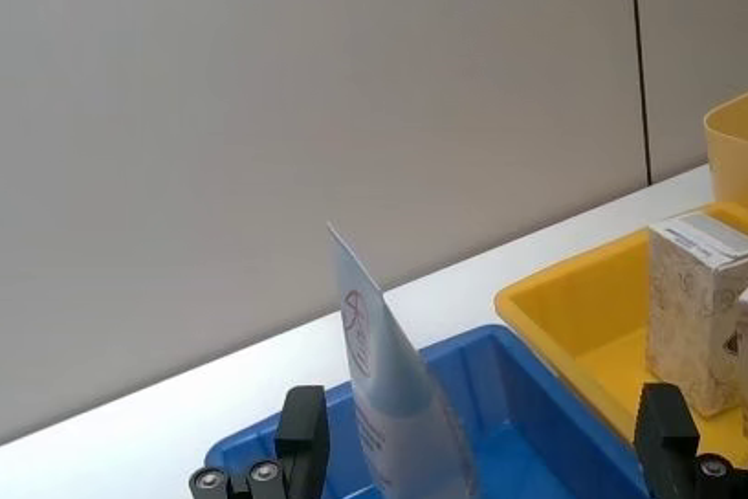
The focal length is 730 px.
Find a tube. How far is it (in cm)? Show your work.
Location: (404, 421)
Edges: (356, 411), (434, 378)
Size in the image = √((434 - 356)² + (411 - 378)²) = 85 px
Physical size ≈ 3.3 cm
Depth = focal length × physical size / size in the image = 730 × 3.3 / 85 = 28.3 cm
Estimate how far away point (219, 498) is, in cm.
15.0
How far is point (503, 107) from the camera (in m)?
0.543
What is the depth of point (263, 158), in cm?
48.6
